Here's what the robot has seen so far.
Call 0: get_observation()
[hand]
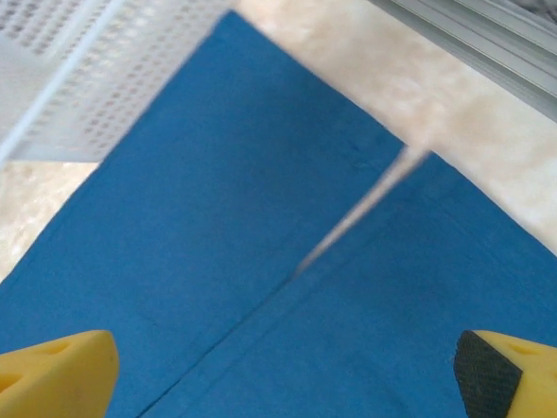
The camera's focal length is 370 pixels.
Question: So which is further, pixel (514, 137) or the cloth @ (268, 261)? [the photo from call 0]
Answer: cloth @ (268, 261)

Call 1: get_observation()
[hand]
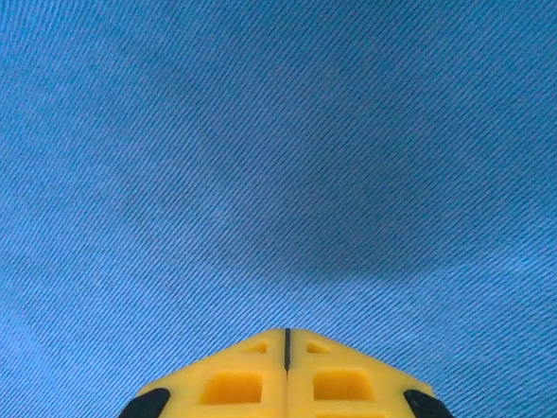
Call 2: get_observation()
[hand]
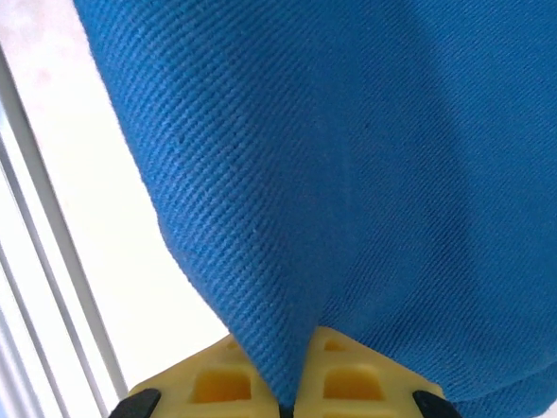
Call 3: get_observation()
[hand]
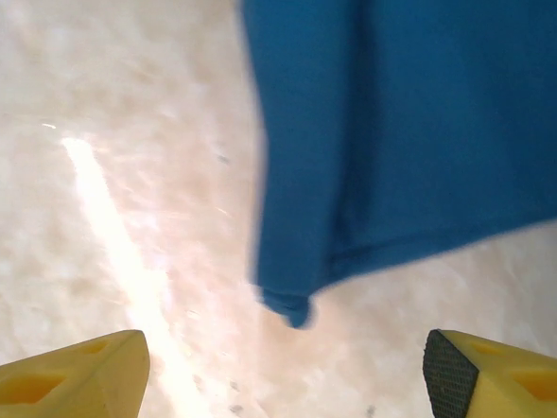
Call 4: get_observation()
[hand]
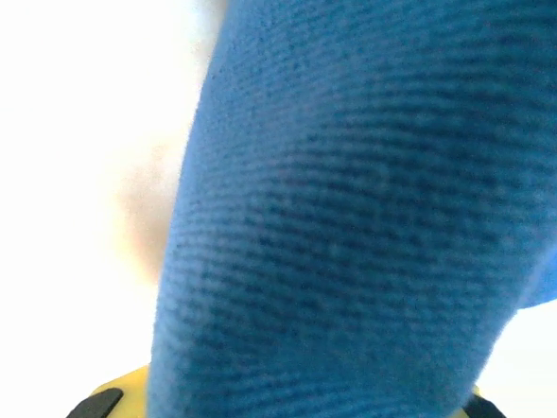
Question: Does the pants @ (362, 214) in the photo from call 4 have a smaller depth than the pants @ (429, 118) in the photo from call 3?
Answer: Yes

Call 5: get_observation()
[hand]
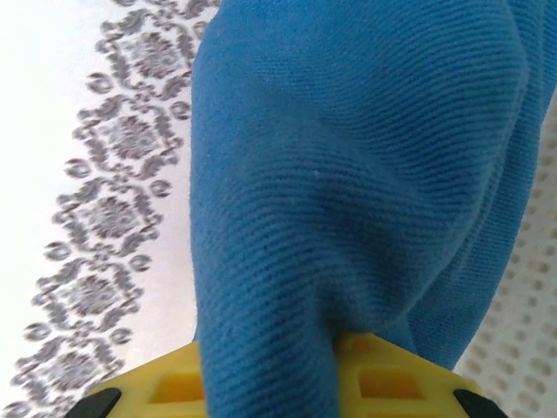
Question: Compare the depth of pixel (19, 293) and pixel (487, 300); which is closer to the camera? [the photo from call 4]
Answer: pixel (487, 300)

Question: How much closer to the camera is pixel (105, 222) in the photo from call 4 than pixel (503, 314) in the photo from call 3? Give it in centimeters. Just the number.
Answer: 12.2

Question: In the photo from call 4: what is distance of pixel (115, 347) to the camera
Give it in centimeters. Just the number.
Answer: 11.4

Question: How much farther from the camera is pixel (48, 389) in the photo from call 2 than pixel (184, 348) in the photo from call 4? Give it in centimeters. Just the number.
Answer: 17.4

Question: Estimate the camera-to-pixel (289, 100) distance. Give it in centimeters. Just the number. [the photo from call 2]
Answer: 7.0

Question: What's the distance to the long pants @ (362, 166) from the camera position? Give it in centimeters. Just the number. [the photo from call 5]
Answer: 6.5

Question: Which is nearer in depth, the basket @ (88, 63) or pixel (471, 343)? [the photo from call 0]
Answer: pixel (471, 343)

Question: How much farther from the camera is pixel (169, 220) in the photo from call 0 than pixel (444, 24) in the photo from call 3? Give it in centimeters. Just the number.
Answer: 11.7

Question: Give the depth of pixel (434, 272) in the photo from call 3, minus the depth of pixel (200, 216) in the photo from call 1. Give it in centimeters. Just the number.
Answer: 10.8

